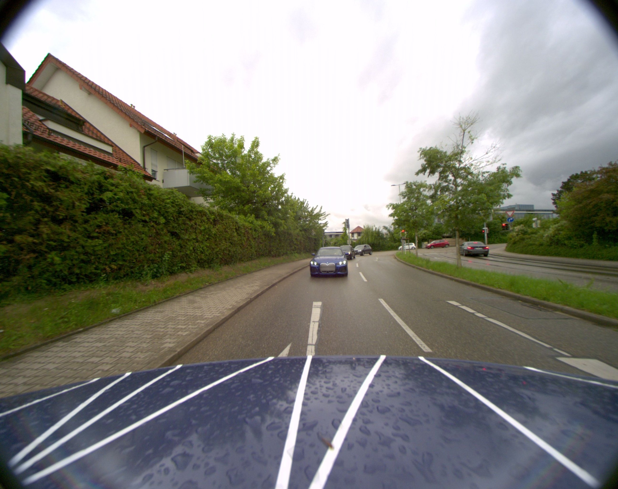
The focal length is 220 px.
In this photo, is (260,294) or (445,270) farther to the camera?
(445,270)

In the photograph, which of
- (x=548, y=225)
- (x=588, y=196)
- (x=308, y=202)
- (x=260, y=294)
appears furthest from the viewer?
(x=308, y=202)

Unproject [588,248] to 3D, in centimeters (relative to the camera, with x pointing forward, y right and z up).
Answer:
(1408, 1807, -11)

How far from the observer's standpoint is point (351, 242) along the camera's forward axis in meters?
49.0

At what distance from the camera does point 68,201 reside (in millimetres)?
4208

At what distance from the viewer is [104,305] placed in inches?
184

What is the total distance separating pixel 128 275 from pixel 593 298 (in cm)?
1115

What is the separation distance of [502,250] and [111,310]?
33.1 m

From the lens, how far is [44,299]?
13.5 feet

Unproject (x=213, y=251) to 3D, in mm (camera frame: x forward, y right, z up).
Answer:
(9284, -4133, -197)

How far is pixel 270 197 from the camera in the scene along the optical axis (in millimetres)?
14416

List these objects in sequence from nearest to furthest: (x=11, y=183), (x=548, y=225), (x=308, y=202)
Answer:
(x=11, y=183) < (x=548, y=225) < (x=308, y=202)

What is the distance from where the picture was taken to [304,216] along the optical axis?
1078 inches

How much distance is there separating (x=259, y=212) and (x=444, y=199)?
12.4m

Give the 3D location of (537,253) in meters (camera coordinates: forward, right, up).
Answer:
(18.11, 18.97, -0.52)

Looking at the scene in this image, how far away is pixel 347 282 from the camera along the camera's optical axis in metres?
9.58

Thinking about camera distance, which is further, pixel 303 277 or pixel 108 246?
pixel 303 277

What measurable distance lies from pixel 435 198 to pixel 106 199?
1263 cm

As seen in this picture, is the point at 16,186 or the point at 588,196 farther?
the point at 588,196

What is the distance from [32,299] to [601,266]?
858 inches

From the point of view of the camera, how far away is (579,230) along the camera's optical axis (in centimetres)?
1450

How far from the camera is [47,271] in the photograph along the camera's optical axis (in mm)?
4003

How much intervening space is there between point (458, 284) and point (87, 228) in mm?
11110
